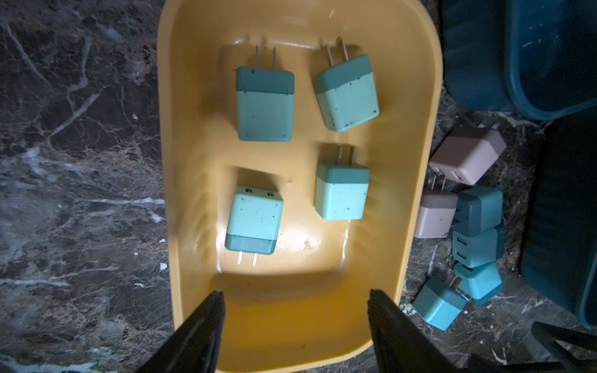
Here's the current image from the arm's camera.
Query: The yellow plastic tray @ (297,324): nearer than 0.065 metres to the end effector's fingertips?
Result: no
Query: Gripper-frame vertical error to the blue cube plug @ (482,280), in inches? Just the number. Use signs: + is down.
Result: 4.7
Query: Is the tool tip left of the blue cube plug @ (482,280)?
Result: yes
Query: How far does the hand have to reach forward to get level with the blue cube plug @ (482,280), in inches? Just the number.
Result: 4.2
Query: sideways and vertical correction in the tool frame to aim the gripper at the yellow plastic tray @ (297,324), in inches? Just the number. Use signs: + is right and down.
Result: [0.1, 4.1]
